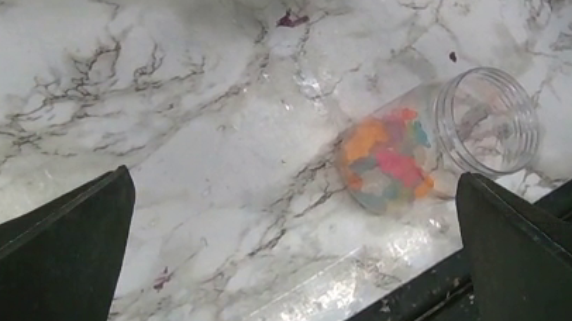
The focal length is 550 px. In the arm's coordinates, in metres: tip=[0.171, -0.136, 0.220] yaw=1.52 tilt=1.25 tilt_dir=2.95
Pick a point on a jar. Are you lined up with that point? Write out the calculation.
Jar: at (406, 154)
Where the gripper would land, going straight down: (167, 255)
Gap right in the picture ≈ 0.153 m
Gap up in the picture ≈ 0.073 m
Picture right, in the arm's axes = (cos(yaw), sin(yaw)) = (cos(1.52), sin(1.52)) = (0.051, 0.999)
Picture up, in the arm's axes = (-sin(yaw), cos(yaw)) = (-0.999, 0.051)
Move = gap right × picture right + gap up × picture up = 0.153 × (0.051, 0.999) + 0.073 × (-0.999, 0.051) = (-0.065, 0.157) m
Target = tip + move = (0.171, -0.136) + (-0.065, 0.157) = (0.106, 0.021) m
Length of the move = √((-0.065)² + 0.157²) = 0.170 m
Lined up (within 0.02 m)? 0.170 ≥ 0.02, so no
